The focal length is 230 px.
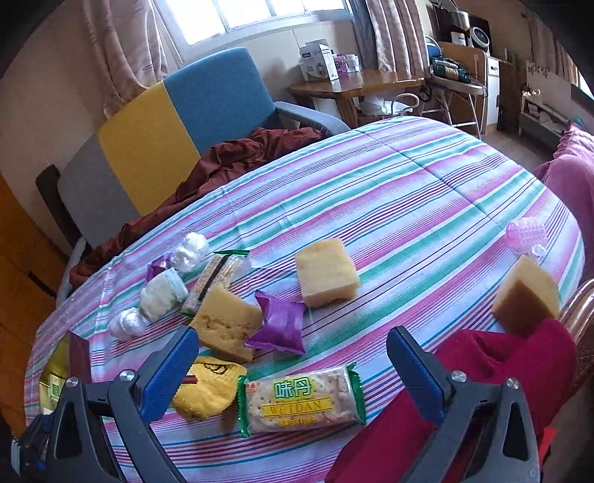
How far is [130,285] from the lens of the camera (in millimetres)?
351

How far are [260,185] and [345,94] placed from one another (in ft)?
1.958

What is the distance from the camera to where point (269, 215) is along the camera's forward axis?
1.141 feet

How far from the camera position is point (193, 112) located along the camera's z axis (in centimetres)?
72.1

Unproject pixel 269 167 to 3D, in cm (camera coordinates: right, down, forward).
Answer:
(-4.7, -19.1, 44.7)

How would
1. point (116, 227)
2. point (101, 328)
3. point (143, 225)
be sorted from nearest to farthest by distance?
1. point (101, 328)
2. point (143, 225)
3. point (116, 227)

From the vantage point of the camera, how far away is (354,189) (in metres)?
0.330

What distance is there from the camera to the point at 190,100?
69.2 cm

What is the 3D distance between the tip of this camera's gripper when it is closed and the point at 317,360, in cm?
8.8

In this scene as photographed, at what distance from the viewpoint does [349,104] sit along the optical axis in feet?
2.342

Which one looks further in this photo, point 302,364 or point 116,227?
point 116,227

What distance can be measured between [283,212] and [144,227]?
354mm

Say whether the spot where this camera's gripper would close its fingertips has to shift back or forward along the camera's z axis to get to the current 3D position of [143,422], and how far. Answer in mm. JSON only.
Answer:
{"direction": "back", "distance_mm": 87}

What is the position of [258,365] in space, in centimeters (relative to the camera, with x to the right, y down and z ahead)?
(-3.3, 10.4, 20.7)

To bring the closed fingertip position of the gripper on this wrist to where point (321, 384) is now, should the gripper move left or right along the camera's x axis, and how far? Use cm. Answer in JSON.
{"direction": "right", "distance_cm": 2.2}

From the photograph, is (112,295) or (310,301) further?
(112,295)

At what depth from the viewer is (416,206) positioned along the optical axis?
273 mm

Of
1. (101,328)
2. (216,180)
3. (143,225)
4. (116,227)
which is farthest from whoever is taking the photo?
(116,227)

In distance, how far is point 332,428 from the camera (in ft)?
0.488

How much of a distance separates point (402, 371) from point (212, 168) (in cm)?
61.7

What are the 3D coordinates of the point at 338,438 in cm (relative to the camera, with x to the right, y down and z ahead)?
(3.8, 14.7, 14.2)

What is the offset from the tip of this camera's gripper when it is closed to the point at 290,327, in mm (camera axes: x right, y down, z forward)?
(-3, 24, 67)

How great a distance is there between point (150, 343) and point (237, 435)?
18.2 centimetres

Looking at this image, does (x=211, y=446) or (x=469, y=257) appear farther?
(x=469, y=257)

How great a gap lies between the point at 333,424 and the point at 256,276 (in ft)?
0.630

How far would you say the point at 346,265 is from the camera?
8.17 inches

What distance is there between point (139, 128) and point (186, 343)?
3.320ft
